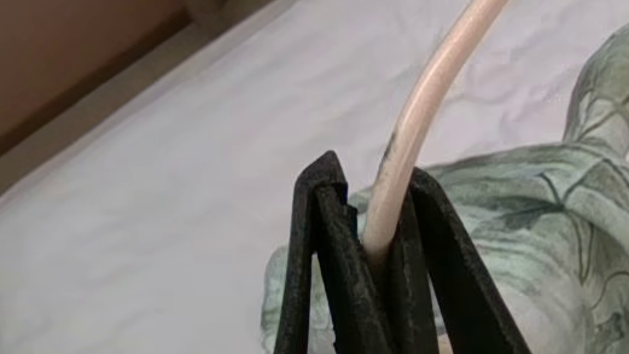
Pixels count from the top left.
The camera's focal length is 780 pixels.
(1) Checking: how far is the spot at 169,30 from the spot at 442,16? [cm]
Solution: 133.0 cm
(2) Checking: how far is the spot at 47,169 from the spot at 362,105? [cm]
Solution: 42.8 cm
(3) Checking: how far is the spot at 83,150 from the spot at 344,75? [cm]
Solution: 35.4 cm
